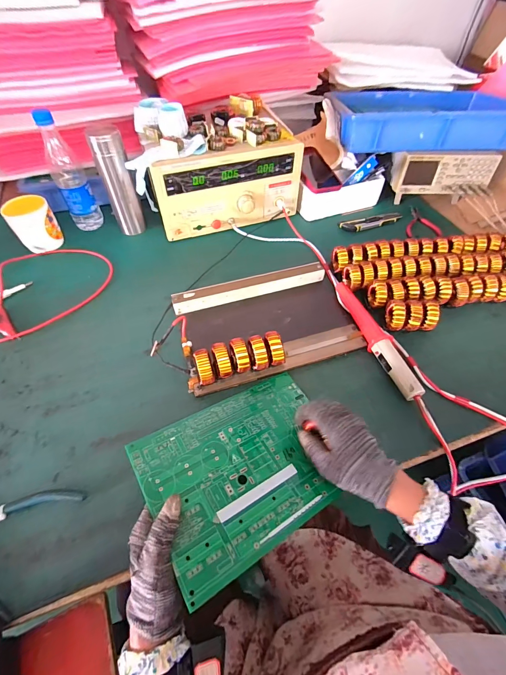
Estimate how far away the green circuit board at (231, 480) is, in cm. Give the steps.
Opposite edges: (137, 482), (307, 400)
True size across the line of sight ≈ 23.9 cm
Apparent size = √((307 - 137)² + (482 - 400)²) = 189 px
Focal length ≈ 310 px
Distance = focal length · true size / apparent size = 310 · 23.9 / 189 = 39.2 cm
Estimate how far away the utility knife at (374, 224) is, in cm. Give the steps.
Opposite edges: (339, 228), (402, 216)
True size across the line of sight ≈ 15.5 cm
Apparent size = √((402 - 339)² + (228 - 216)²) = 64 px
Distance = focal length · true size / apparent size = 310 · 15.5 / 64 = 75.1 cm
